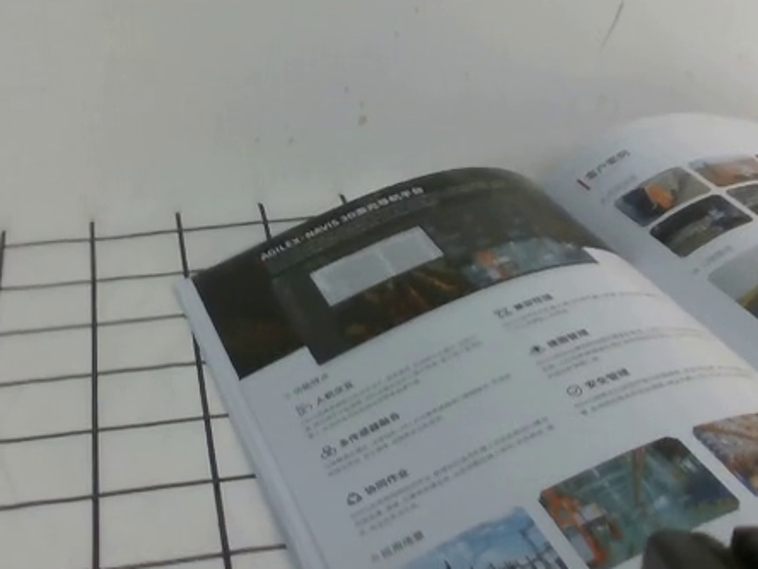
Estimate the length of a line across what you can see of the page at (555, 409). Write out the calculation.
Physical span ≈ 19.7 cm
Edge pixels: (285, 531), (715, 338)
Span in pixels = √((715 - 285)² + (531 - 338)²) = 471 px
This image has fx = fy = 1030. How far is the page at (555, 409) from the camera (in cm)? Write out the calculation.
Distance = focal length · physical span / span in pixels = 1030 · 19.7 / 471 = 43.1 cm
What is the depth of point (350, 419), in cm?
42.6
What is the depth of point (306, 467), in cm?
41.4
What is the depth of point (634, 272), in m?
0.485
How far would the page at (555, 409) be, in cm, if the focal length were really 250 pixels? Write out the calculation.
Distance = focal length · physical span / span in pixels = 250 · 19.7 / 471 = 10.5 cm
